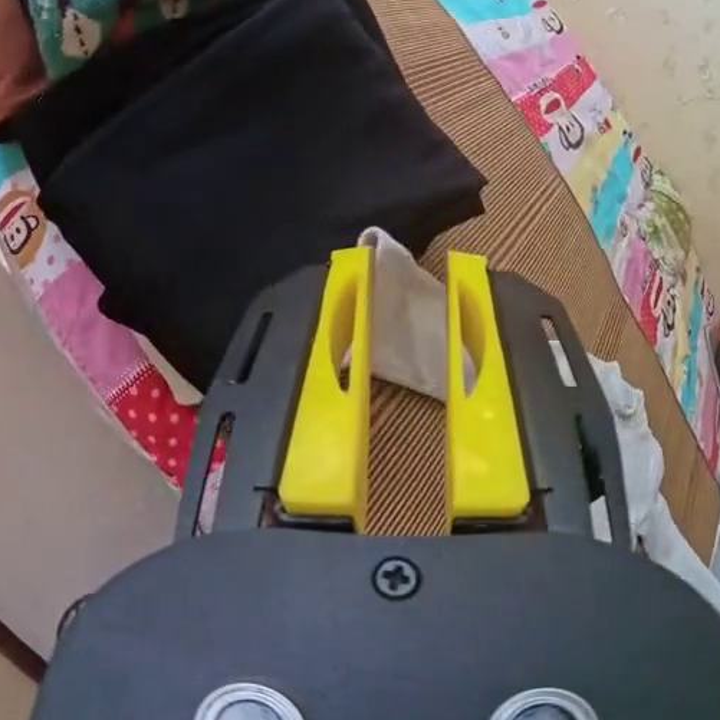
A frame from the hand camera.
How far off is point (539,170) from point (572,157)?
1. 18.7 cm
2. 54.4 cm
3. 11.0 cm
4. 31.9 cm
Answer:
1
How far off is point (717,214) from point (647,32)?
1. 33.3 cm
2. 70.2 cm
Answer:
2
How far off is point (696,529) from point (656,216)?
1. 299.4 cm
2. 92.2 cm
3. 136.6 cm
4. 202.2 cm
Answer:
2
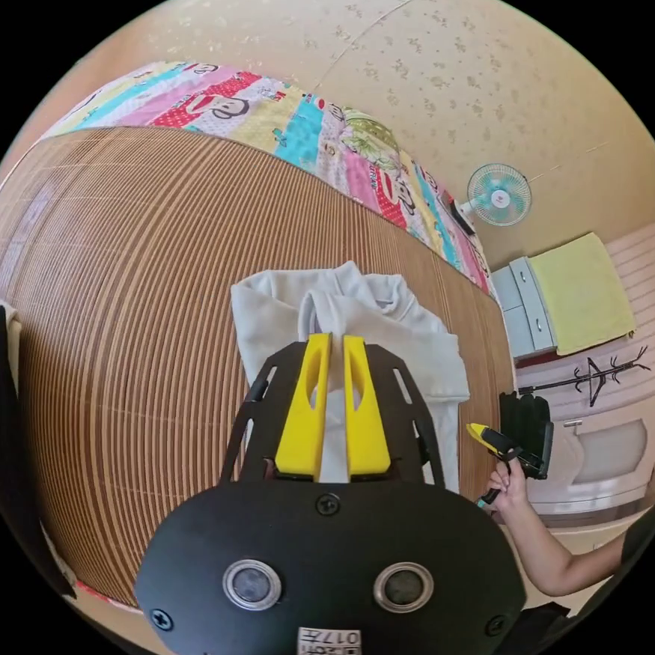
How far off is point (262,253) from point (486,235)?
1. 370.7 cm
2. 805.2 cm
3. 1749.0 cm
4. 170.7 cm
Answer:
4
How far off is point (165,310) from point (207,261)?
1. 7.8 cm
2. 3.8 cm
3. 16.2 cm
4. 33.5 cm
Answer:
1
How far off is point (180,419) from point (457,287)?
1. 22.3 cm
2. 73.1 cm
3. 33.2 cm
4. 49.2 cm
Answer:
2
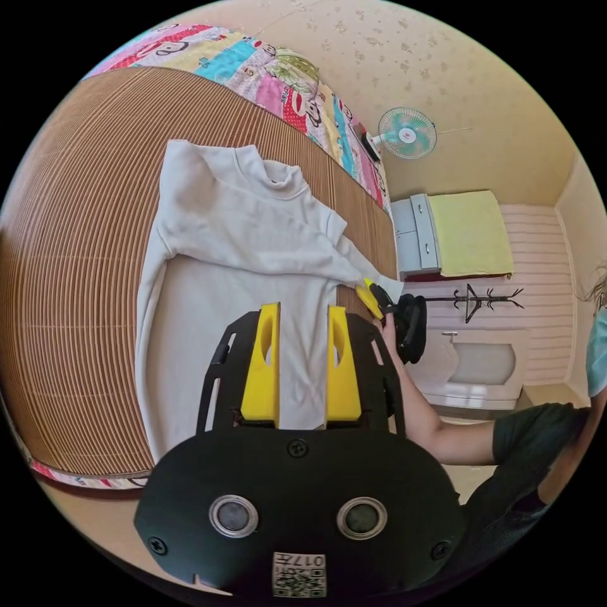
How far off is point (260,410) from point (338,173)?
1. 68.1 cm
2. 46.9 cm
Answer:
1
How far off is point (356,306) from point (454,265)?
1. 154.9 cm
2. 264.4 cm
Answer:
1
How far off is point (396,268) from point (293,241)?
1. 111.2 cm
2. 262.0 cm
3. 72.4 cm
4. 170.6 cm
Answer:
3
